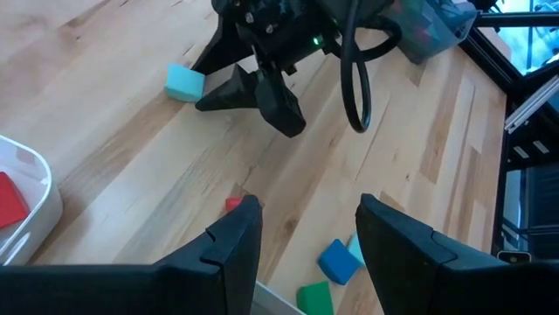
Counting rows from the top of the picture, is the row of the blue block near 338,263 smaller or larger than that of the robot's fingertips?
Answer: larger
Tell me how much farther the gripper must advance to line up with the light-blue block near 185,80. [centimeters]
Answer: 20.2
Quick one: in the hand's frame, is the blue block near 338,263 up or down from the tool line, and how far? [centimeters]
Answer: down: 15.1
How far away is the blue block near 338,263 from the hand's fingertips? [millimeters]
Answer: 219
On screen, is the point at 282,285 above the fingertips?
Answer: no
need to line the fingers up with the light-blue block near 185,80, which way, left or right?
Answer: left
